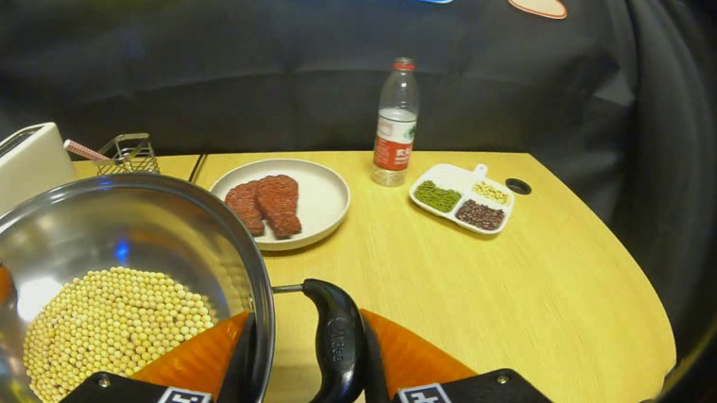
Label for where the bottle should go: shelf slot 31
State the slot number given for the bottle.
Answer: Slot 31
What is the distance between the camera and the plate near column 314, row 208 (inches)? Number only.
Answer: 17.1
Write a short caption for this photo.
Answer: A robot gripper works at a wooden table set with beans, meat and a bottle.
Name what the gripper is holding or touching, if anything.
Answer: A black handle
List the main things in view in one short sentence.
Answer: There is a metal bowl of yellowish beans, a plate of meat, a plastic bottle, a divided white dish, a wire basket, a white appliance and a black handle on or above a wooden table.
